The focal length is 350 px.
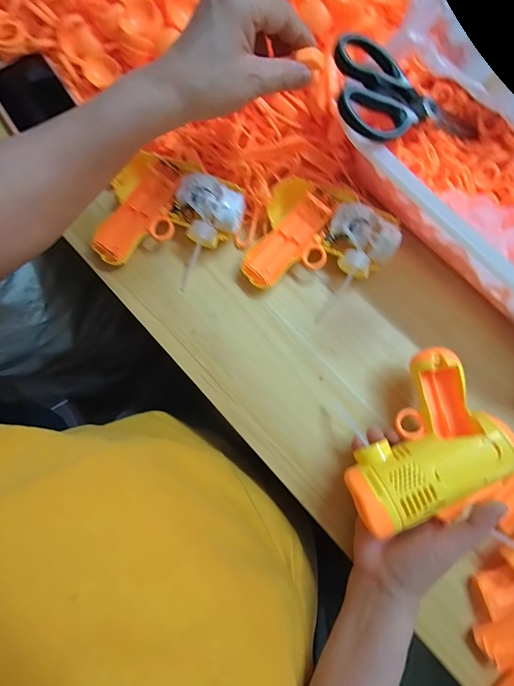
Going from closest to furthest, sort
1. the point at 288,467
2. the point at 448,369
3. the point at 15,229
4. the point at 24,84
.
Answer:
the point at 15,229 < the point at 448,369 < the point at 288,467 < the point at 24,84

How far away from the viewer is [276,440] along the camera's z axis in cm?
35.2

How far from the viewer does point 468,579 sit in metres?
0.329

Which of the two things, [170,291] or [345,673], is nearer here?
[345,673]

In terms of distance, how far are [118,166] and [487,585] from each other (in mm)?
490

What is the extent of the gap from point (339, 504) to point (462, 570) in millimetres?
132

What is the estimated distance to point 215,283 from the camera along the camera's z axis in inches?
14.87

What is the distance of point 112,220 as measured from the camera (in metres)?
0.362

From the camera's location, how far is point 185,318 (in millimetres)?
374

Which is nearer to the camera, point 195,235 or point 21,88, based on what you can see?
point 195,235

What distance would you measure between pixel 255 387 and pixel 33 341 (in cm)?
39.3

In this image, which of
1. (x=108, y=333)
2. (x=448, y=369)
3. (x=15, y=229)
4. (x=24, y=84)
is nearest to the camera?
(x=15, y=229)

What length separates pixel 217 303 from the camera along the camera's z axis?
372 millimetres

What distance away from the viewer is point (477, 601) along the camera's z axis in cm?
31.9

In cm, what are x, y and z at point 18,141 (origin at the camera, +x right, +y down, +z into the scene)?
(-16.6, -14.0, 24.4)

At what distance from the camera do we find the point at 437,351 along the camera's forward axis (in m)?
0.314

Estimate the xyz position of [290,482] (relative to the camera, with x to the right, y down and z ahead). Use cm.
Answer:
(3.3, 13.8, 34.7)

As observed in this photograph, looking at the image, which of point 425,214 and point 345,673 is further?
point 425,214

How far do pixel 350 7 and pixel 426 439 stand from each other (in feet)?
1.341

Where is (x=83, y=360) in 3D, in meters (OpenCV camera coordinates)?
(-0.352, 0.035, 0.710)

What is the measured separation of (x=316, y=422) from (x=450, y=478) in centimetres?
12.4

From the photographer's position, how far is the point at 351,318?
0.380m

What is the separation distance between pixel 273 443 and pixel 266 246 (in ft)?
0.669
